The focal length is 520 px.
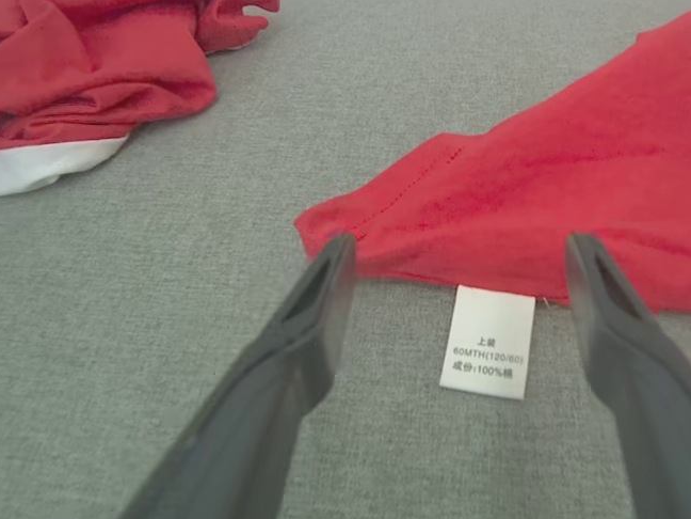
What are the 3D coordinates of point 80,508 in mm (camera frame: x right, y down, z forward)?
(-73, 70, 162)

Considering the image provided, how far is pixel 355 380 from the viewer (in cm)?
16.7

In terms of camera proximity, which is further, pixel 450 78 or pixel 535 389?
pixel 450 78

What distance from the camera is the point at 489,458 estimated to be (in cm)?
14.5

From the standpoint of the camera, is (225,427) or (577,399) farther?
(577,399)

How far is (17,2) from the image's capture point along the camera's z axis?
260mm

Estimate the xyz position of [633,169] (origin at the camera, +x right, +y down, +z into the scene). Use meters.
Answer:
(0.116, -0.036, 0.188)

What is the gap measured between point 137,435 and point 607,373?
0.143m

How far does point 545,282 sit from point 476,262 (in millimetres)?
25

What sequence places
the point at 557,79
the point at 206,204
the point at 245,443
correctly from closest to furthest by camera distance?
the point at 245,443 < the point at 206,204 < the point at 557,79

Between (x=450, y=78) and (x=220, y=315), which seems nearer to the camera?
(x=220, y=315)

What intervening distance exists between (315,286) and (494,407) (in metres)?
0.085

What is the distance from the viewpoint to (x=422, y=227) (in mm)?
180

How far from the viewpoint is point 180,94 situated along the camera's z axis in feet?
0.866

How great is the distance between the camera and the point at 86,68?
25.2 cm

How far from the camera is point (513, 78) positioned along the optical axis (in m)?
0.259

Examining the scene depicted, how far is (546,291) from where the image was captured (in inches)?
6.62

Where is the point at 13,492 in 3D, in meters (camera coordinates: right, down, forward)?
(-0.094, 0.067, 0.169)

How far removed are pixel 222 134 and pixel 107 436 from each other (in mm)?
141

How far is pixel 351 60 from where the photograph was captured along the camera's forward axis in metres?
0.292

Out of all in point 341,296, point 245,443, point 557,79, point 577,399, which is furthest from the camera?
point 557,79

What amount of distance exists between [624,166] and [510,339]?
0.091m

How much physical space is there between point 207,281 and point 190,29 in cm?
15.8
